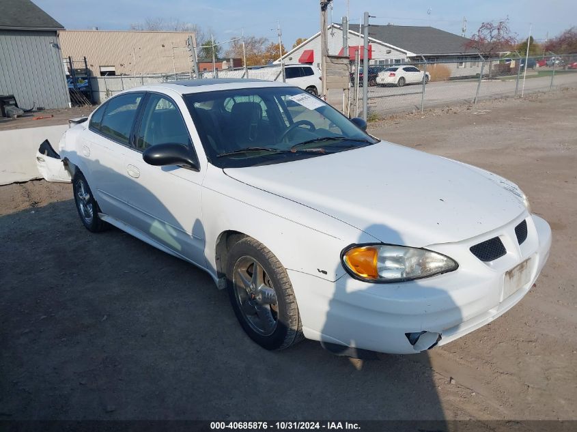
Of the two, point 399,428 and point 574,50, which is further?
point 574,50

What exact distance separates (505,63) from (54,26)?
80.4 feet

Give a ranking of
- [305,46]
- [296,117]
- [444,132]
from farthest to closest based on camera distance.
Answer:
1. [305,46]
2. [444,132]
3. [296,117]

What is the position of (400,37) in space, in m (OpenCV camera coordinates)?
(11.68, -18.66, 49.97)

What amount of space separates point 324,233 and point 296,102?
6.75 feet

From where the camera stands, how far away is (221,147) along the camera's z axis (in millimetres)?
3557

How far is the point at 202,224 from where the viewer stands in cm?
350

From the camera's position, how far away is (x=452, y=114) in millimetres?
16203

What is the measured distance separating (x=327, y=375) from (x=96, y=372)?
148cm

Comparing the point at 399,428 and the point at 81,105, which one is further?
the point at 81,105

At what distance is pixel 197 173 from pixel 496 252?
6.75ft

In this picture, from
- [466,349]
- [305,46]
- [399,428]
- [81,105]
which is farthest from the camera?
[305,46]

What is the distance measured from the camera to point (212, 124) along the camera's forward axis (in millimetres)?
3682

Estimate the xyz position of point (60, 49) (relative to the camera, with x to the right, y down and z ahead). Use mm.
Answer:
(-12592, -9199, 26453)

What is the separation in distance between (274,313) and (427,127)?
11.4m

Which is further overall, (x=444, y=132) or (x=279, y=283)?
(x=444, y=132)

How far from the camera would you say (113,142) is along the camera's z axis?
4.66 meters

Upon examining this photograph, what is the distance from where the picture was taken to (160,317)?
12.2 feet

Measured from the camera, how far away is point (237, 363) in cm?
312

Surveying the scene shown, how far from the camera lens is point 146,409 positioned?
8.99 ft

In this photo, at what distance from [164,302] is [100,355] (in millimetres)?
766

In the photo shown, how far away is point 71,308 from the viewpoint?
3916 mm

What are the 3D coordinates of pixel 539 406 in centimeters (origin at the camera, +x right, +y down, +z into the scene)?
(137, 104, 262)
